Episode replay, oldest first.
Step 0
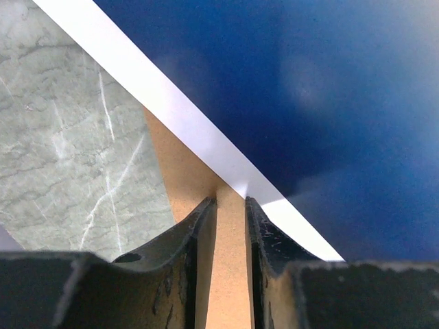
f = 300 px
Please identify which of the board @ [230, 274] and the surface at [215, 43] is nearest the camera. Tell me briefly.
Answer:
It looks like the surface at [215, 43] is nearer.
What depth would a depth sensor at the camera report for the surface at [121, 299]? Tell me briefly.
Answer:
Depth: 1.7 inches.
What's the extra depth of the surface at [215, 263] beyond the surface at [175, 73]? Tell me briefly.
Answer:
About 2.4 inches further away.
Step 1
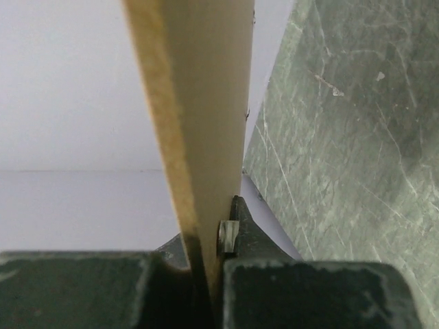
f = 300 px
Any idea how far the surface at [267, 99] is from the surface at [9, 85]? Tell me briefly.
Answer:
The distance is about 18.4 inches.
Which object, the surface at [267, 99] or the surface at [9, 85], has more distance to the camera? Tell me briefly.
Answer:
The surface at [267, 99] is further away.
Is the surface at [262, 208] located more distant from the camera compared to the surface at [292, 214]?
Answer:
yes
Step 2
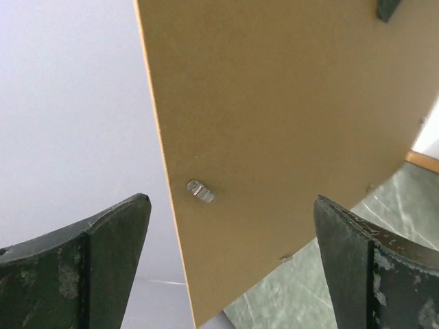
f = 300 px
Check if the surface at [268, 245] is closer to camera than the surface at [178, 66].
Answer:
no
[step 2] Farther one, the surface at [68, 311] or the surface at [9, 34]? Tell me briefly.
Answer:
the surface at [9, 34]
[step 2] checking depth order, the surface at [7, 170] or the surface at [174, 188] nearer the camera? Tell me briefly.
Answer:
It looks like the surface at [174, 188] is nearer.
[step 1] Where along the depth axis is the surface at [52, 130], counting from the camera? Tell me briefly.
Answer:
The depth is 22.5 inches.
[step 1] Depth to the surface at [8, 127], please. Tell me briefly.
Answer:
Maybe 21.6 inches.
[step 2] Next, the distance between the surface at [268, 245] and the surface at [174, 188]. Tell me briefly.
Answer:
The distance is about 5.7 inches.
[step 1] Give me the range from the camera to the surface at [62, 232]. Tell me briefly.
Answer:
19.4 inches.
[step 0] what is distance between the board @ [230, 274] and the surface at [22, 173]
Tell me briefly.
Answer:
They're about 5.0 inches apart.
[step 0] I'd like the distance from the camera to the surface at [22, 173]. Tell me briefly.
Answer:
Somewhere near 6.2 inches.
